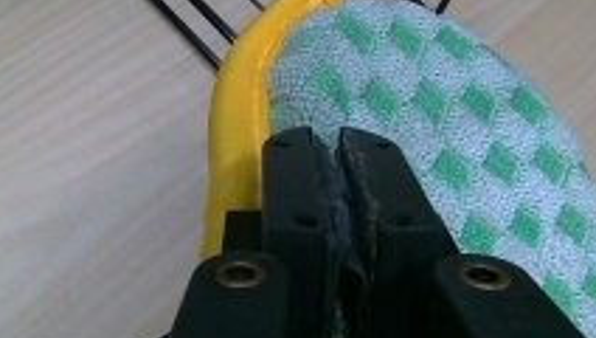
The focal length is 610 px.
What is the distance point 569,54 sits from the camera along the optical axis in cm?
31.2

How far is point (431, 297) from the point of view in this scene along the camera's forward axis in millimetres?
75

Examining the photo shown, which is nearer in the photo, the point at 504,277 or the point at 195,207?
the point at 504,277

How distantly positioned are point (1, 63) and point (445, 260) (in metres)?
0.241

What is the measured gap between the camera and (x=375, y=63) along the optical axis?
0.158 meters

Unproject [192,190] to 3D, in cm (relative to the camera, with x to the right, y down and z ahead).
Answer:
(-4.3, 0.8, 24.8)

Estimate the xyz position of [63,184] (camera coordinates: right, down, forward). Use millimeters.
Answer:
(-94, 6, 240)

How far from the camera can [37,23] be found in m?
0.270

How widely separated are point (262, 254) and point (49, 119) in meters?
0.203

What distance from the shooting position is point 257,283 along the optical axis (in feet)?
0.236

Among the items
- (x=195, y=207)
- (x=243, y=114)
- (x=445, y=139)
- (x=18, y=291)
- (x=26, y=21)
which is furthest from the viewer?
(x=26, y=21)

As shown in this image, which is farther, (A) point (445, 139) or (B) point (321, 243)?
(A) point (445, 139)

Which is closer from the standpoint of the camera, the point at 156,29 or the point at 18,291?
the point at 18,291

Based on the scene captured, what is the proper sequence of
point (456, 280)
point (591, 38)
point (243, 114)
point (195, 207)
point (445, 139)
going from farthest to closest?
point (591, 38) → point (195, 207) → point (445, 139) → point (243, 114) → point (456, 280)

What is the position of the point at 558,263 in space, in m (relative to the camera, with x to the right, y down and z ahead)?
(0.059, 0.021, 0.142)

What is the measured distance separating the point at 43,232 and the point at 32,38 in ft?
0.305

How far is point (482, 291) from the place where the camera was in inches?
2.80

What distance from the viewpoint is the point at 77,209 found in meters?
0.236

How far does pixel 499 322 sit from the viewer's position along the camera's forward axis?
6.6cm

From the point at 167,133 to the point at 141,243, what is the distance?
0.049m

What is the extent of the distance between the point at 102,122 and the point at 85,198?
0.035 m

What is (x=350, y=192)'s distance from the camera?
0.100 metres

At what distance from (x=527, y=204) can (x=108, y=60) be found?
0.191 m
